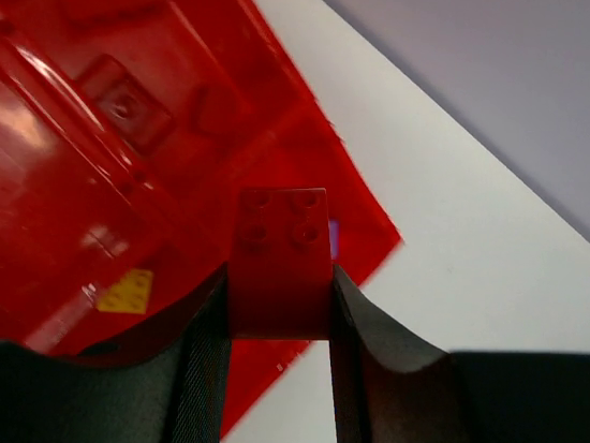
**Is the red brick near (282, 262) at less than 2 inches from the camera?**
no

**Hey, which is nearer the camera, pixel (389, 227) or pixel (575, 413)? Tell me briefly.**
Pixel (575, 413) is in front.

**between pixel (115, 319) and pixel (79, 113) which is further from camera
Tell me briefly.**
Pixel (115, 319) is deeper.

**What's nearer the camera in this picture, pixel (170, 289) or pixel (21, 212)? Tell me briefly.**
Pixel (21, 212) is nearer.

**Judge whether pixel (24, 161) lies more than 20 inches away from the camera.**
no

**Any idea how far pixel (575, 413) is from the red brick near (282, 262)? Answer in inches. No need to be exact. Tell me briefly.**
It's about 4 inches.

